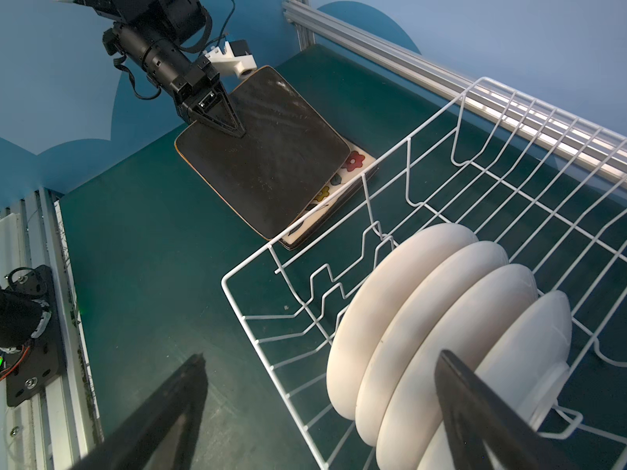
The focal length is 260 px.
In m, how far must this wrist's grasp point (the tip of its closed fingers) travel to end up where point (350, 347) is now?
0.102

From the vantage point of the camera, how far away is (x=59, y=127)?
0.530 metres

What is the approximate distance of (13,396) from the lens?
368 mm

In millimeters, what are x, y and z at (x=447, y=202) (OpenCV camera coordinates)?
(208, -48, 406)

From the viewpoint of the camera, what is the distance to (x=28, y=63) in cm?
45.0

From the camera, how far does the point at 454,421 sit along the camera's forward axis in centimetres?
8.4

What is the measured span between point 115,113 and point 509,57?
76.1 centimetres

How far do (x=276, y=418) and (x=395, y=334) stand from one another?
0.735ft

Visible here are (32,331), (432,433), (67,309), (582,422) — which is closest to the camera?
(432,433)

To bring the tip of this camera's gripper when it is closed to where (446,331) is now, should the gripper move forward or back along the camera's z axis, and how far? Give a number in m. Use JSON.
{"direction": "forward", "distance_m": 0.074}

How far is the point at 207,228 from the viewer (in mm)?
467

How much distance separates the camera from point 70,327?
421mm

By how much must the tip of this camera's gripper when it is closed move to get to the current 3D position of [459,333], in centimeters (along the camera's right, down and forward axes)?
(9.1, 1.3, 7.2)

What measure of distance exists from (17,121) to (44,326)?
1.227ft

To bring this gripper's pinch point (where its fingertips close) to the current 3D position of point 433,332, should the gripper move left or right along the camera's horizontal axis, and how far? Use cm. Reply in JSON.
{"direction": "right", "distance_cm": 7.7}

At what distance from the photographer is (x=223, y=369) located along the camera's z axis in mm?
358

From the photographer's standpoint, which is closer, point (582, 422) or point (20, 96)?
point (582, 422)

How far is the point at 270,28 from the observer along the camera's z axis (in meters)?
0.649

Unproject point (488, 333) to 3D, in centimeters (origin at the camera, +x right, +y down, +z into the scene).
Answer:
(10.9, 5.7, 16.8)

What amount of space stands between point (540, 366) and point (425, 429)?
0.276 ft

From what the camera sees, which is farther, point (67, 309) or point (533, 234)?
point (67, 309)

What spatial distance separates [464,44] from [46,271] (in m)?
0.798

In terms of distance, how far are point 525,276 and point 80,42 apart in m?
0.746

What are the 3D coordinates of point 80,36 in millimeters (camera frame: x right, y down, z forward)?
(-431, -342, 466)

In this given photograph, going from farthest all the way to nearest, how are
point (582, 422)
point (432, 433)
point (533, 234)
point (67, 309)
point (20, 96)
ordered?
point (20, 96)
point (67, 309)
point (533, 234)
point (582, 422)
point (432, 433)

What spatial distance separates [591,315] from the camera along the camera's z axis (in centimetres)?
31.5

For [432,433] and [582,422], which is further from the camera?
[582,422]
